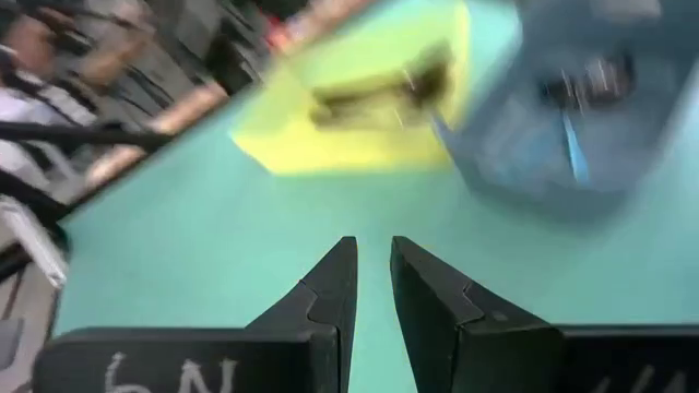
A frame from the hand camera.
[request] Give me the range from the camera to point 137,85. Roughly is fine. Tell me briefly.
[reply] Point 137,85 appears at a camera distance of 66 inches.
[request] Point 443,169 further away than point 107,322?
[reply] no
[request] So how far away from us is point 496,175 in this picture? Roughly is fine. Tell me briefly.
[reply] Measured from the camera, point 496,175 is 10 inches away.
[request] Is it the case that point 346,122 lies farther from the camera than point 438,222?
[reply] yes
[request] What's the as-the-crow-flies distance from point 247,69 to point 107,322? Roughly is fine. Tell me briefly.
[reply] The distance from point 247,69 to point 107,322 is 16 inches.
